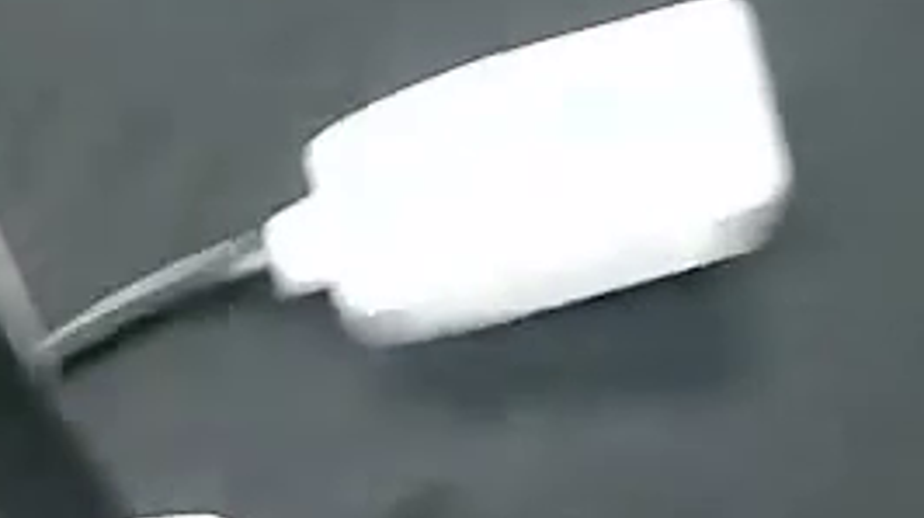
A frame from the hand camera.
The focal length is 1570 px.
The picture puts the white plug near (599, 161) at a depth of 0.195 m.
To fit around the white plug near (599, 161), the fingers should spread 0.034 m.
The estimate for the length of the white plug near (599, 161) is 0.065 m.
